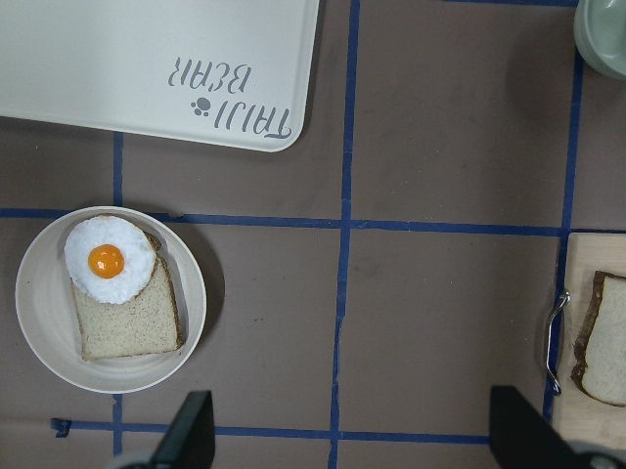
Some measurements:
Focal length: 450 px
What is the current distance between the fingertips and the plate seen at <44, 300>, in millimetres? Answer: 447 mm.
What left-right and up-down translation of the end effector aligns it with the fried egg, leaving depth alone, in millimetres? Answer: Left by 222 mm, then up by 4 mm.
Does the TCP fall short of the fried egg after 200 mm along its heading? Write 1 for yes and 0 for no. Answer: 1
